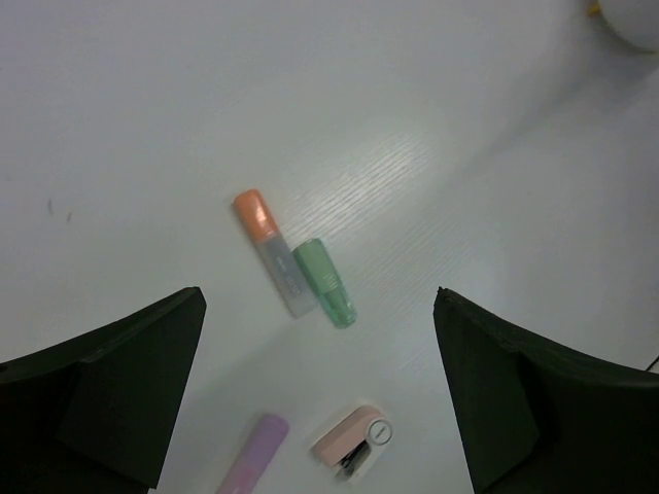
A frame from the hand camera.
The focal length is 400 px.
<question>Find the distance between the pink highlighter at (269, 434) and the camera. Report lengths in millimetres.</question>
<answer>348</answer>
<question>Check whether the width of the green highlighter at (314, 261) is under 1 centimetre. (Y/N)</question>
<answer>N</answer>
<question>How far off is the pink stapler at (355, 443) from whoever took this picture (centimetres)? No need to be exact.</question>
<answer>34</answer>
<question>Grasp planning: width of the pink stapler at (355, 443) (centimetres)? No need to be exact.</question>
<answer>4</answer>
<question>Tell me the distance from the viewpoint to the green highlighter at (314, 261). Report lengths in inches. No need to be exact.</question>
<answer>14</answer>
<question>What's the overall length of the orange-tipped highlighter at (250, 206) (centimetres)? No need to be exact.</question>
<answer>12</answer>
